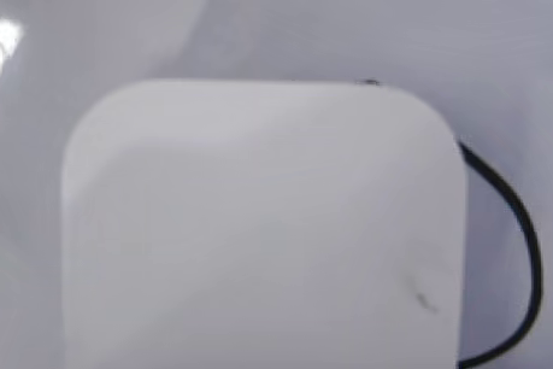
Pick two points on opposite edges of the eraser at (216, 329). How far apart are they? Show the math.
Physical span ≈ 5.9 cm
Opposite edges: (66, 329), (458, 329)
Span in the image = 458 - 66 = 392 px
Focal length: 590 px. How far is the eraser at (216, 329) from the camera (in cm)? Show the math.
Distance = focal length · physical span / span in the image = 590 · 5.9 / 392 = 8.9 cm
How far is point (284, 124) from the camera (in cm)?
8.5
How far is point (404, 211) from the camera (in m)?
0.087
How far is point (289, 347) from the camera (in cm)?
8.9
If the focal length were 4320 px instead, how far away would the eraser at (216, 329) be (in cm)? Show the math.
Distance = focal length · physical span / span in the image = 4320 · 5.9 / 392 = 65.0 cm
